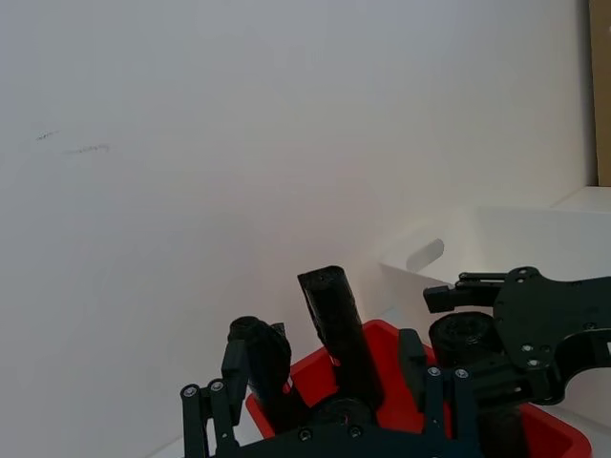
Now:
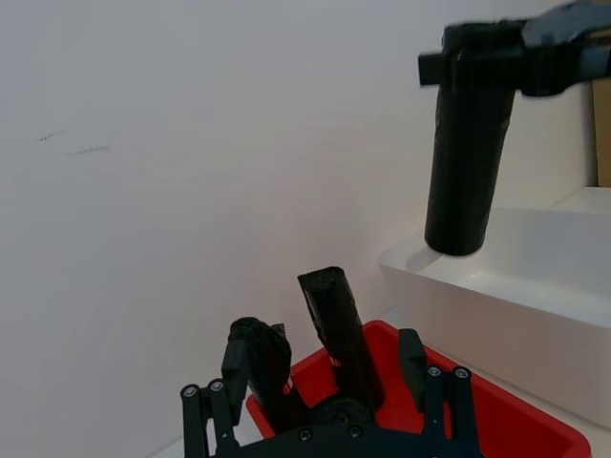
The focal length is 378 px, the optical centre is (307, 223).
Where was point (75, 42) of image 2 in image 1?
[74, 40]
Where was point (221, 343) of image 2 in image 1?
[222, 342]
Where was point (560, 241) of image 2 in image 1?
[561, 240]
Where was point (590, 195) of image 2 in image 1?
[590, 194]
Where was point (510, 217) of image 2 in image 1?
[510, 216]
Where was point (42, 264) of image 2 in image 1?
[41, 264]
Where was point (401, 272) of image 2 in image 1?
[401, 271]
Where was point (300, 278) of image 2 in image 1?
[300, 277]
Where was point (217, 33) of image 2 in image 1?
[216, 32]
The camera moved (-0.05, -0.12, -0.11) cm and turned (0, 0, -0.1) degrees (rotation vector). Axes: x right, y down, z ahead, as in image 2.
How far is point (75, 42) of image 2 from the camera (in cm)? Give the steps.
Match in image 1: (74, 40)
Lens distortion: small
Corrected for the turn = (74, 40) rotated by (0, 0, 0.1) degrees = (74, 40)
Parallax in y = 40 - 42 = -2 px, too small to triangulate
Depth by eye: about 36.2 cm
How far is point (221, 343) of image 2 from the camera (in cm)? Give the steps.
Match in image 1: (222, 342)
Lens distortion: small
Corrected for the turn = (222, 342) rotated by (0, 0, 0.1) degrees = (222, 342)
Parallax in x = 222 - 221 = 1 px, too small to triangulate
Depth by eye: about 47.2 cm
